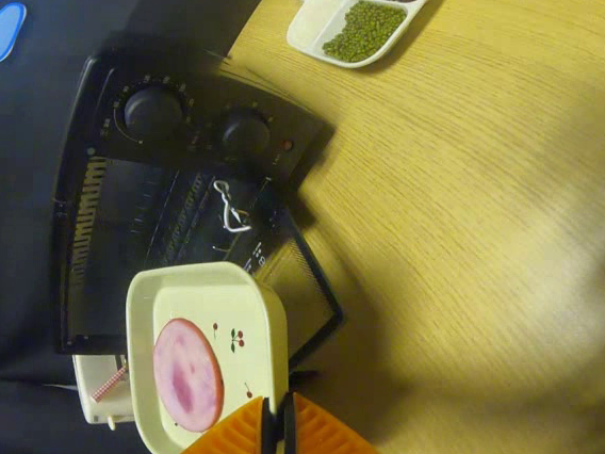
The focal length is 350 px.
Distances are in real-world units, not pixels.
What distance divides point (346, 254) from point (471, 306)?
92mm

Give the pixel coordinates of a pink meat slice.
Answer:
[186, 374]

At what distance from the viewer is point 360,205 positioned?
0.22 m

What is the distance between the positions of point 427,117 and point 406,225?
76 mm

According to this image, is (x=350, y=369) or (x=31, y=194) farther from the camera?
(x=31, y=194)

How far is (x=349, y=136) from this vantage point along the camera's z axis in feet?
0.77

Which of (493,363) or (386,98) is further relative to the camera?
(386,98)

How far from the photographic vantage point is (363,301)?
0.21 meters

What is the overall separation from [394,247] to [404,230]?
1.3cm

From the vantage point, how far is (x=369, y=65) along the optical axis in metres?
0.23

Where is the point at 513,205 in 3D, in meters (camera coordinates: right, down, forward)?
(0.104, -0.015, 0.145)

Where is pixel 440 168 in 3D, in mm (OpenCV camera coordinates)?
(78, -38, 179)

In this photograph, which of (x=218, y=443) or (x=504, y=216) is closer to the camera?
(x=218, y=443)

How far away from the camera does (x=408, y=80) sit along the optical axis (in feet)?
0.66

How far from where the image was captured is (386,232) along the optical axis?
7.96 inches

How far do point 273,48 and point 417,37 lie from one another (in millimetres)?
198

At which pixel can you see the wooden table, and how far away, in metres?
[548,189], 0.131 metres

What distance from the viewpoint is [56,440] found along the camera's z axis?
569mm

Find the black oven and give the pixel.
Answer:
[170, 189]

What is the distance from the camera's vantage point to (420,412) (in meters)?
0.16
